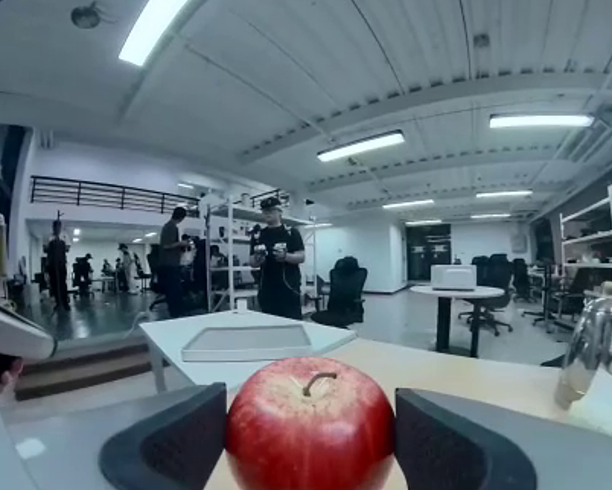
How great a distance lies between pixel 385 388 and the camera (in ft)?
1.359

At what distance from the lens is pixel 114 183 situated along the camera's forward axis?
5780mm

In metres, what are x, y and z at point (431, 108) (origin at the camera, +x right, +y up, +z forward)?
(1.451, 1.646, 2.363)

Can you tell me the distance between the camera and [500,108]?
209.3 cm

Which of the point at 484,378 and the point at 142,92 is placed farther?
the point at 142,92

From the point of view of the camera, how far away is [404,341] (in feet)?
8.744

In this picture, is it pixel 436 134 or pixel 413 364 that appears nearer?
pixel 413 364

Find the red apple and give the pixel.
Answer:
(311, 440)

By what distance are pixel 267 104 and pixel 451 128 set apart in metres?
2.419

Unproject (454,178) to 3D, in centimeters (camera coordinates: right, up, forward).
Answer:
(305.9, 145.2, 428.1)

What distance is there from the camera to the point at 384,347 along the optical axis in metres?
0.659

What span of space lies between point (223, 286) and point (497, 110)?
4.458m

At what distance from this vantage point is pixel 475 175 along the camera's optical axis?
4.010 m

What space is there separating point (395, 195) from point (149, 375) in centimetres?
559.5

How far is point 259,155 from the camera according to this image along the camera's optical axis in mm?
3484

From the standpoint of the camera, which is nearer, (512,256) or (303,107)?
(303,107)

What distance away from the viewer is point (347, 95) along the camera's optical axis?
7.679ft

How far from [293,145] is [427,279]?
4316 mm
